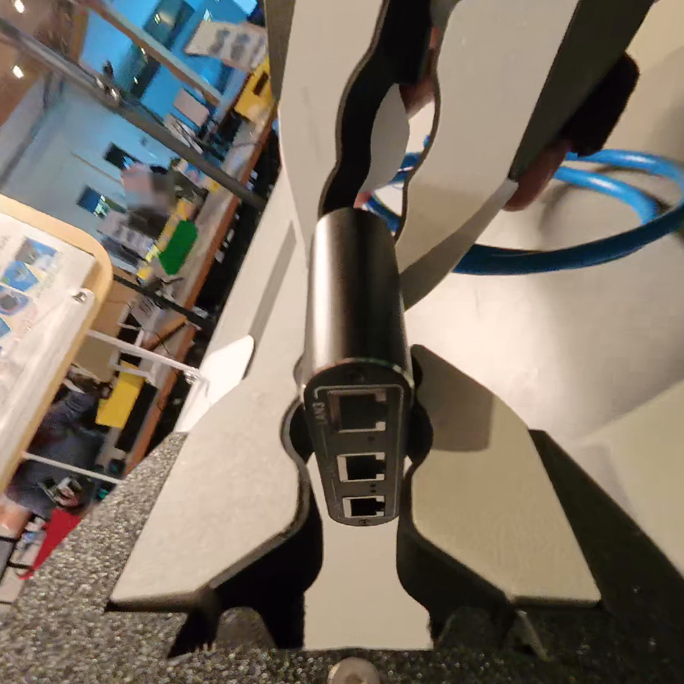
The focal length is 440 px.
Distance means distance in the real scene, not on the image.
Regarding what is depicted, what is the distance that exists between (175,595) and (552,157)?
0.14m

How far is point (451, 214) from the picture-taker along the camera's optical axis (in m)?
0.12

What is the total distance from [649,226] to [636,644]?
5.36 inches

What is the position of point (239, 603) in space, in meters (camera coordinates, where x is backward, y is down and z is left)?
(-0.062, 0.039, 0.015)

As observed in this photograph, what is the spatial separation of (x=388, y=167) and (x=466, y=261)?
0.04 m

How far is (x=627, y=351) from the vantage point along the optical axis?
15.3 cm

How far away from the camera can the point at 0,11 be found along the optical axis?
5.56 metres

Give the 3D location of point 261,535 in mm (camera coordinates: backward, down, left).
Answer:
(-68, 31, 13)

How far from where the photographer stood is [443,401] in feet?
0.33

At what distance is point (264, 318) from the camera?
1.633 feet

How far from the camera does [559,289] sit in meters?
0.19

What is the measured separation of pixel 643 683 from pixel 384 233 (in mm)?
94

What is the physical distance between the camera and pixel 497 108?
109mm

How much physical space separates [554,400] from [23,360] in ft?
1.63

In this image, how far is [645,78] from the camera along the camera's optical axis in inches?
8.31

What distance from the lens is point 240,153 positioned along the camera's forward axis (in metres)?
2.39

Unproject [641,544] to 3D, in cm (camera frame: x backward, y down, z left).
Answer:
(-6.5, 3.2, -4.7)
